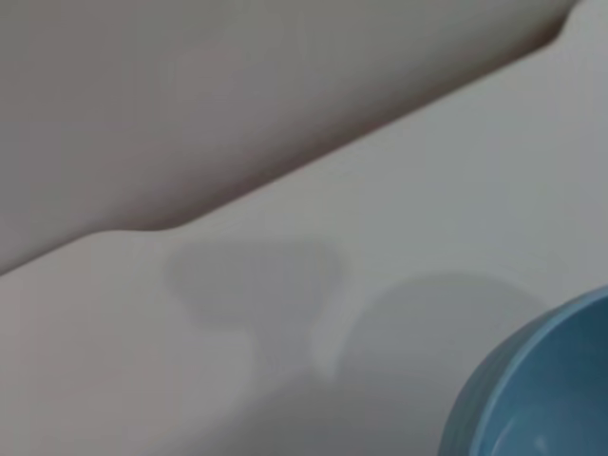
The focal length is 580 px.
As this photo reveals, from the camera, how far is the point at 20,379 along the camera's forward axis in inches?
12.86

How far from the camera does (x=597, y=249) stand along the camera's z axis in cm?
35.5

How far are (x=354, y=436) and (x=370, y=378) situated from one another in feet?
0.104

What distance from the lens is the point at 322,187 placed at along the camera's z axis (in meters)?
0.379

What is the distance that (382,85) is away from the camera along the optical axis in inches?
16.61

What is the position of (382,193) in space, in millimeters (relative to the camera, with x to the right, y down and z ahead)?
(55, -24, 377)

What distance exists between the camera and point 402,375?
1.057 ft

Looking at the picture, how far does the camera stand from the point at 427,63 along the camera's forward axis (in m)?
0.430

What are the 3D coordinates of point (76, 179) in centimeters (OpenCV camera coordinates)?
(-12.7, -3.0, 33.4)

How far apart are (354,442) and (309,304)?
3.14 inches

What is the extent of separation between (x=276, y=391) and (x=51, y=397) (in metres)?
0.124

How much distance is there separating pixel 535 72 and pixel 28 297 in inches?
14.68

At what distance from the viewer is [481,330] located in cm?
33.4

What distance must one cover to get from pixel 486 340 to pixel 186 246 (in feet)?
0.613

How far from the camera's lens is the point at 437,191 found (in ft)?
1.235

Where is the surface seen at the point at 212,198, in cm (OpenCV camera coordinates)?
(-6.2, -2.4, 42.0)

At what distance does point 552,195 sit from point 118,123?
0.883ft

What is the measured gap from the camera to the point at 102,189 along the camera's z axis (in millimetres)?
352
